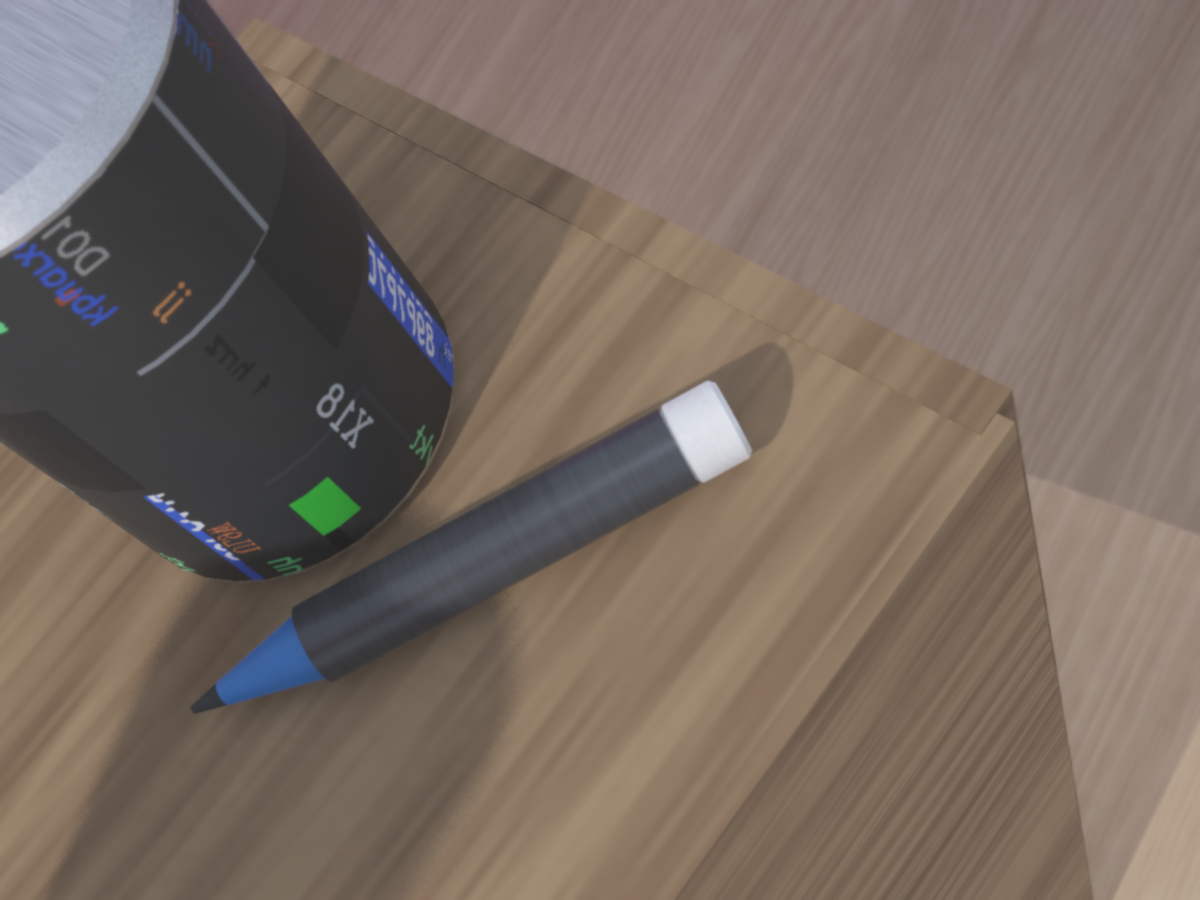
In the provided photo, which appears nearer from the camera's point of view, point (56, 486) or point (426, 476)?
point (426, 476)

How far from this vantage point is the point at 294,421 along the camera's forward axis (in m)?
0.255

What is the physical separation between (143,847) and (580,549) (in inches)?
3.76

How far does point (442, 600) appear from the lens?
26.8 centimetres

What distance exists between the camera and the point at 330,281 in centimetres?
25.2

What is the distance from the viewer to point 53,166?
0.201 metres

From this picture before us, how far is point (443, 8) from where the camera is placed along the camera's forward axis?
7.251 ft

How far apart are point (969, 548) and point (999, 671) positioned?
0.221ft

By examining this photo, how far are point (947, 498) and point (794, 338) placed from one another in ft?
0.142

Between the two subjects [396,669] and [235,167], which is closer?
[235,167]

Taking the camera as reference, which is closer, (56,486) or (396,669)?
(396,669)

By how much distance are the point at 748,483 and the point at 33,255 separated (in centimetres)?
12.7

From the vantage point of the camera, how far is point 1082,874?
560mm

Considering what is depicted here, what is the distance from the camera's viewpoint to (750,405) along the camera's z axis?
0.280 meters

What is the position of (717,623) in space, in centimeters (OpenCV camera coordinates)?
(2.0, 3.0, 26.2)

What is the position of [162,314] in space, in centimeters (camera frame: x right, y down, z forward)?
(-6.4, -2.0, 22.4)

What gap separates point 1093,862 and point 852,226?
123.2 cm

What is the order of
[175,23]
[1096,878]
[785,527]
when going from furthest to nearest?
[1096,878]
[785,527]
[175,23]

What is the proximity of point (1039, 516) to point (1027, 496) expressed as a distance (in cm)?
48.1

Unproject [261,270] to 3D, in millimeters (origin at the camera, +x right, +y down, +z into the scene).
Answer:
(-52, -27, 235)

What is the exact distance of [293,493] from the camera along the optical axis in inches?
10.52

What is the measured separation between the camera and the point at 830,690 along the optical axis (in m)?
0.254

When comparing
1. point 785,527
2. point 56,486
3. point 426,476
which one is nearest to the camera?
point 785,527
